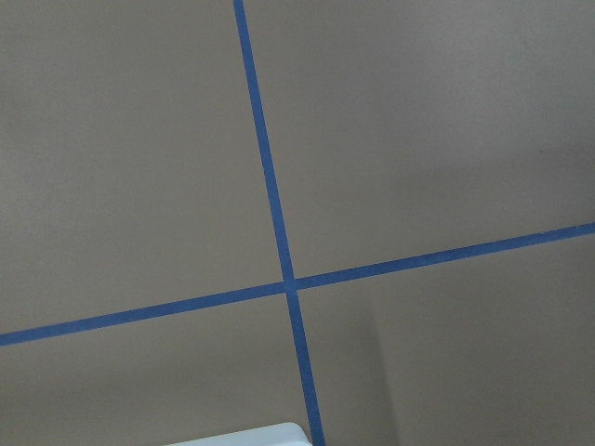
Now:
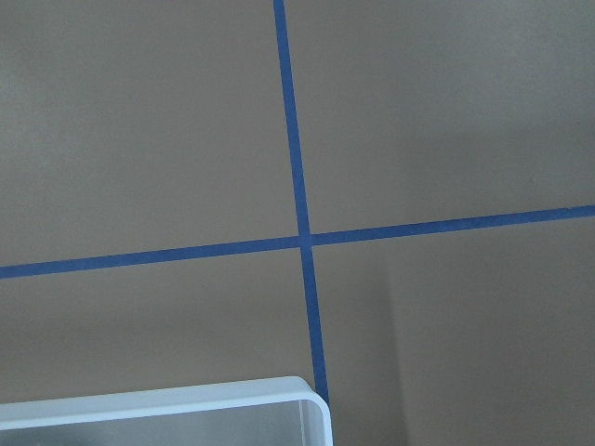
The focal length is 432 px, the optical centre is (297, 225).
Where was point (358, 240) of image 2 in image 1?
[341, 280]
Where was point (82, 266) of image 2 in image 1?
[74, 328]
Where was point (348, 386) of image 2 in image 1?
[343, 427]
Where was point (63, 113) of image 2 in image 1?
[49, 181]
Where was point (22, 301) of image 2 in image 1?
[17, 368]
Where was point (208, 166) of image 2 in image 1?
[192, 221]
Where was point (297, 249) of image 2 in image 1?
[283, 294]
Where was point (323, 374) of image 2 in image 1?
[318, 418]
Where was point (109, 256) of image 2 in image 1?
[100, 317]
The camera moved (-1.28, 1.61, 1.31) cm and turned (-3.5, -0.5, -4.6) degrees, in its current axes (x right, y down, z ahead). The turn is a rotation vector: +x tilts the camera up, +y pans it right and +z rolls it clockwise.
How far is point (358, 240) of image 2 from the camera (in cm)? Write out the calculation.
Same point in image 1: (341, 280)
Lens distortion: small
Corrected for the turn = (341, 280) rotated by (3.5, 0.5, 4.6) degrees = (341, 257)
Parallax in x = 341 - 358 = -17 px
Pixels from centre = 341 - 297 = 44 px
Depth = (focal length * move right - pixels from centre * move ahead) / parallax = (432 * (-1.28) - 44 * 1.31) / (-17) = (-552.96 - 57.64) / (-17) = -610.6 / (-17) = 35.9 cm
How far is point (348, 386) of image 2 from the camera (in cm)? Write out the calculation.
Same point in image 1: (343, 427)
Lens distortion: small
Corrected for the turn = (343, 427) rotated by (3.5, 0.5, 4.6) degrees = (331, 399)
Parallax in x = 331 - 348 = -17 px
Pixels from centre = 331 - 297 = 34 px
Depth = (focal length * move right - pixels from centre * move ahead) / parallax = (432 * (-1.28) - 34 * 1.31) / (-17) = (-552.96 - 44.54) / (-17) = -597.5 / (-17) = 35.1 cm
